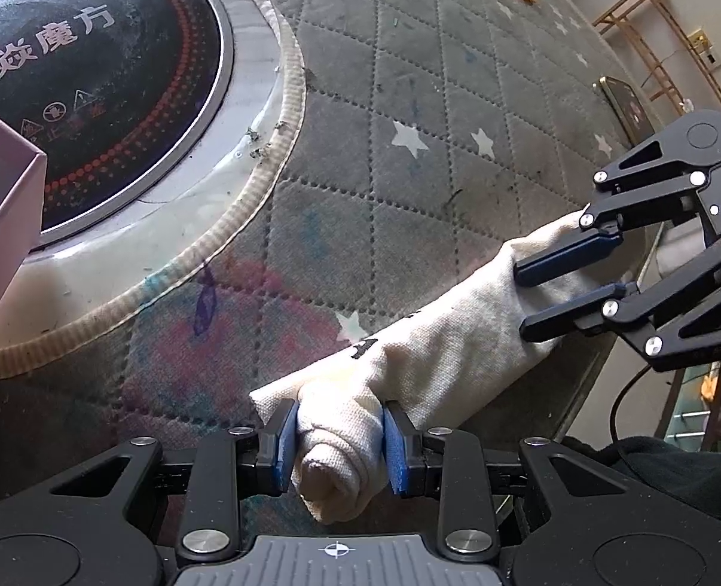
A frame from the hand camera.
**Which lies at a shorter distance from the camera: point [507, 90] or point [128, 525]?**
point [128, 525]

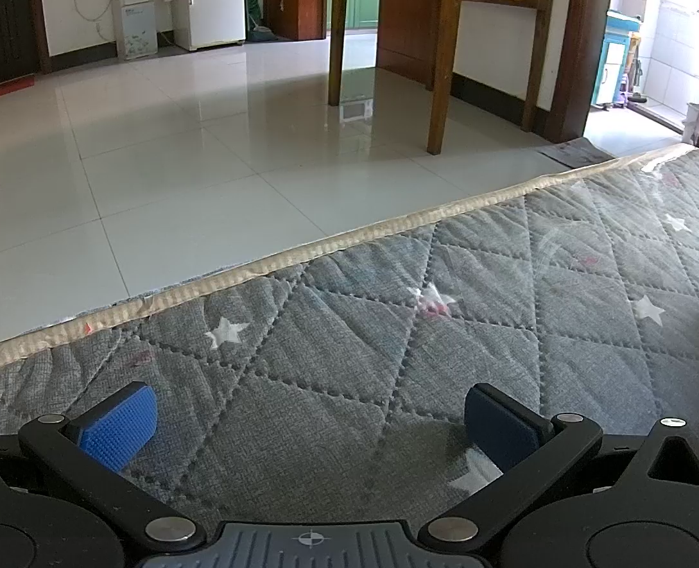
**Which lies at a shorter distance from the camera: point [252, 221] or point [8, 31]?**
point [252, 221]

